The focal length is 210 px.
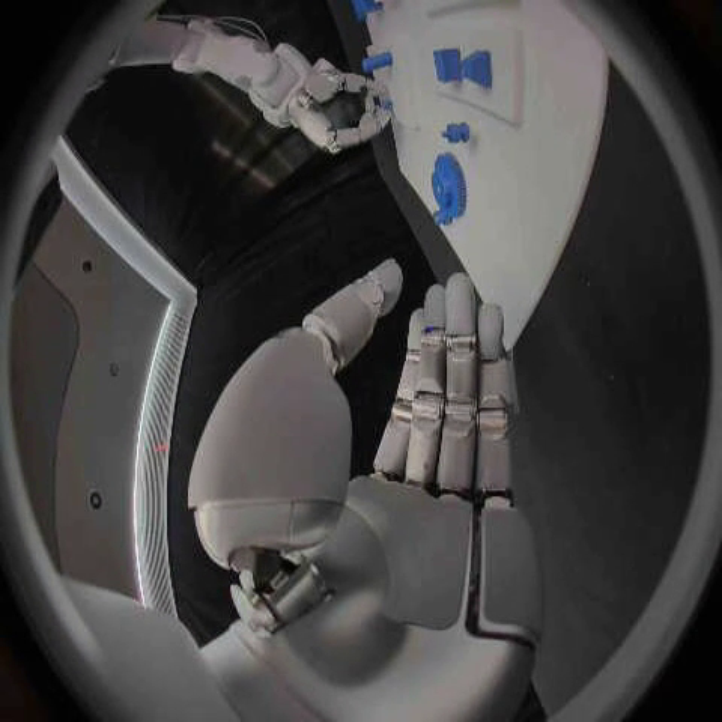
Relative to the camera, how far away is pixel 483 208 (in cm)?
15.0

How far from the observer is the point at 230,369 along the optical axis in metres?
1.049

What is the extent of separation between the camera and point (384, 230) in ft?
3.392

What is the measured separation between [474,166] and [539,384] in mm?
175

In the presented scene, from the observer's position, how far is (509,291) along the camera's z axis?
15.7 centimetres

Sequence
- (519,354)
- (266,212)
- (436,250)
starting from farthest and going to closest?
(266,212), (436,250), (519,354)

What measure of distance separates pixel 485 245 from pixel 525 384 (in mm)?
127

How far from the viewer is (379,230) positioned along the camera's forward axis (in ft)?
3.418

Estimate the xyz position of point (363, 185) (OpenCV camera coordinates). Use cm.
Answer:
(0.4, -97.8, 121.8)

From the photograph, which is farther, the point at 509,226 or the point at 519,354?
the point at 519,354

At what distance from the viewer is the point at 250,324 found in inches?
43.53

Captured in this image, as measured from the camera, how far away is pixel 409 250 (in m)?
0.933

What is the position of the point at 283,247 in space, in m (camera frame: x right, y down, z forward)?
(-0.532, -0.617, 1.234)

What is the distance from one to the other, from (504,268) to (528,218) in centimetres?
5.7

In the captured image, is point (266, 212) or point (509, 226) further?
point (266, 212)

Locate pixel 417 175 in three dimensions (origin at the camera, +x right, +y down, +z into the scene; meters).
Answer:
(0.094, -0.258, 0.289)

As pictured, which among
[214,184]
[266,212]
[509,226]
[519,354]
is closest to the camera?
[509,226]

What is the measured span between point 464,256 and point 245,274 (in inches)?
58.03

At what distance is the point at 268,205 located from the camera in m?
1.260

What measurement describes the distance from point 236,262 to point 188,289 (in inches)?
20.62

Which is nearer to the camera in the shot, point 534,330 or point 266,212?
point 534,330

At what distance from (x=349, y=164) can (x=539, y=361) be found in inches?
60.61

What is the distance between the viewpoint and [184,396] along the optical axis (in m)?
1.123
